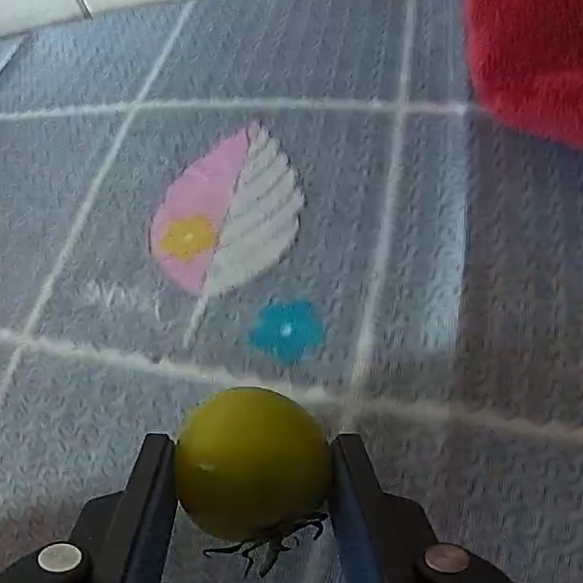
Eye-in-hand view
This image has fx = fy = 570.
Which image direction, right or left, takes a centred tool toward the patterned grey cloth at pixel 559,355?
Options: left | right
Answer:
right
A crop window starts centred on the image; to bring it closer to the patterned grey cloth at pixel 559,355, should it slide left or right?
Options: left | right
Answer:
right
